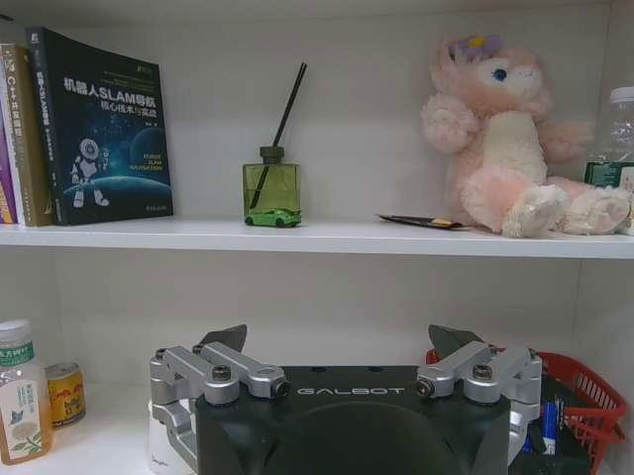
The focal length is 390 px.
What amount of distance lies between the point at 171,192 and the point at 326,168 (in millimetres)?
277

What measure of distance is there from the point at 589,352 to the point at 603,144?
12.73 inches

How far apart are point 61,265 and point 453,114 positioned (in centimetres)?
74.3

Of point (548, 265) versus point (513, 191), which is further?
point (548, 265)

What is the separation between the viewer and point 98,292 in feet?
2.447

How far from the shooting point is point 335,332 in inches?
27.72

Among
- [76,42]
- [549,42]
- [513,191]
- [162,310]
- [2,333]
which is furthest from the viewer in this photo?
[162,310]

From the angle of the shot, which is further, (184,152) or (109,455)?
(184,152)

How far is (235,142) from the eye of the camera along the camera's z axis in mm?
667

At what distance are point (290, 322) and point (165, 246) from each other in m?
0.317

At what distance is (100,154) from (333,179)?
1.175ft

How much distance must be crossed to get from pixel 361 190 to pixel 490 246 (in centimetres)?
28.2

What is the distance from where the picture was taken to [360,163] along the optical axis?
0.652 metres

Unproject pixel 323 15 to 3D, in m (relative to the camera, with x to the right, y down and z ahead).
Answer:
(0.008, -0.357, 0.607)

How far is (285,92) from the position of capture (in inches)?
25.43

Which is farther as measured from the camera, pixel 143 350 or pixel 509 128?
pixel 143 350

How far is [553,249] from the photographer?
0.412 meters

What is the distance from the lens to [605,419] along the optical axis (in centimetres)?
50.0

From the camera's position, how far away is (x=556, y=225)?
466mm

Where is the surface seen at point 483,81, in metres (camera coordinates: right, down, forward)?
(0.219, -0.213, 0.511)

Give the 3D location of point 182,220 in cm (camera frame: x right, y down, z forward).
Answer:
(-21.5, -3.5, 61.5)

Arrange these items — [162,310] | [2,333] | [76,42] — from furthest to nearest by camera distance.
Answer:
1. [162,310]
2. [2,333]
3. [76,42]

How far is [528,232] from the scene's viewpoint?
1.379 feet
